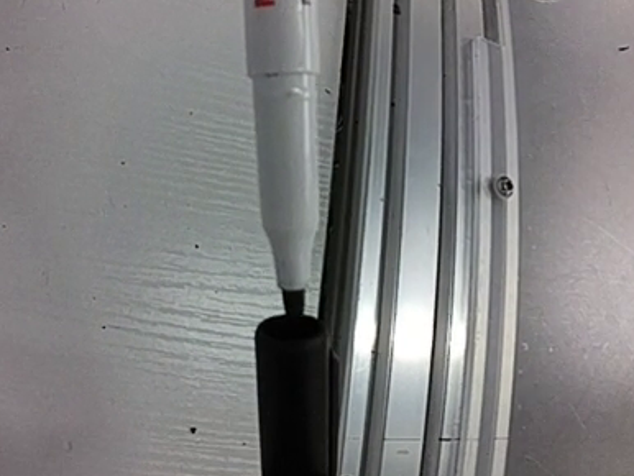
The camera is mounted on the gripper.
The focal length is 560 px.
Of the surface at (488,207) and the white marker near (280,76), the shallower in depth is the white marker near (280,76).
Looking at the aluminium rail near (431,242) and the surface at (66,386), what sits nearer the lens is the surface at (66,386).
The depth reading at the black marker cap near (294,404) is 3.2 in.
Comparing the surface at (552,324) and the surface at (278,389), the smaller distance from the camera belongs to the surface at (278,389).
